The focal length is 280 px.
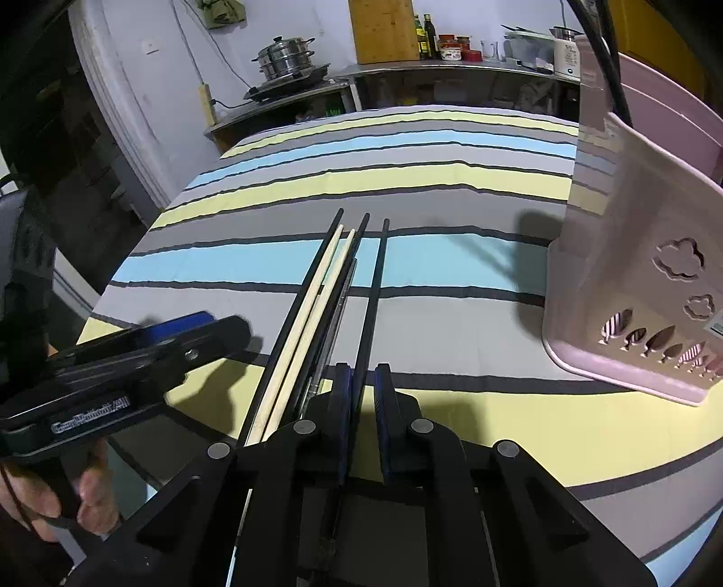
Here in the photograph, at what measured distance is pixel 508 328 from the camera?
12.6 cm

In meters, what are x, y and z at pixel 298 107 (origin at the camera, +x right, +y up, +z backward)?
(-0.279, 0.901, -1.036)

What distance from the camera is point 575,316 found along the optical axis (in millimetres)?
93

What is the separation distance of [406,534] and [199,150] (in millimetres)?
1465

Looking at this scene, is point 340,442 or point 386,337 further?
point 386,337

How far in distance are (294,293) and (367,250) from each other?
0.055 m

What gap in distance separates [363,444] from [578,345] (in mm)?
108

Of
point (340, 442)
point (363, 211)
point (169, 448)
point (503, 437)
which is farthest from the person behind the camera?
point (363, 211)

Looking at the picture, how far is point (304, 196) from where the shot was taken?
0.813 ft

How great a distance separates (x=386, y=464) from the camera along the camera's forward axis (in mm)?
68

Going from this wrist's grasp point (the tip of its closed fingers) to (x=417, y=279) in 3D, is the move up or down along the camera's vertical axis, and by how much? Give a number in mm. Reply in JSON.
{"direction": "up", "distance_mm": 50}

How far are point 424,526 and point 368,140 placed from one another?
36.9 centimetres

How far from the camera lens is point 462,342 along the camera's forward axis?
128 mm

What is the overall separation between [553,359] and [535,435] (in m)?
0.039

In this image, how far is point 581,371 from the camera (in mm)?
100

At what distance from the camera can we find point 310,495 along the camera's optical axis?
0.100 metres

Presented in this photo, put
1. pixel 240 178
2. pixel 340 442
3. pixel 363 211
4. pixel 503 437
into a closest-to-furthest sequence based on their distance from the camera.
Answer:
pixel 340 442 → pixel 503 437 → pixel 363 211 → pixel 240 178

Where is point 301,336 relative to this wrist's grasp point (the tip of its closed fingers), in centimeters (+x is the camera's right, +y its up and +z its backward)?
(-3.3, 1.8, -2.2)

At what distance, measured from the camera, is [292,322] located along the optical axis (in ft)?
0.525

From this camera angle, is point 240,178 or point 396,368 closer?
point 396,368

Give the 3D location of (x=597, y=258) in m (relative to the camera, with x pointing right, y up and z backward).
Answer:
(0.087, 0.016, -0.073)

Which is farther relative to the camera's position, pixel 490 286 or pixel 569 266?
pixel 490 286

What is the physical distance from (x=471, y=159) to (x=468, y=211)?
0.304ft

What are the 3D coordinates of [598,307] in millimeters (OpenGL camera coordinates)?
(93, -2, -79)

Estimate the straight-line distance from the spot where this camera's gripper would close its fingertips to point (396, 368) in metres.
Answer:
0.017

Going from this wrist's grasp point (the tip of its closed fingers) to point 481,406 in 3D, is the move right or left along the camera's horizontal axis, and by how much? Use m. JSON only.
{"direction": "right", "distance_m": 0.053}

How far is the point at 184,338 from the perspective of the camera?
0.354 ft
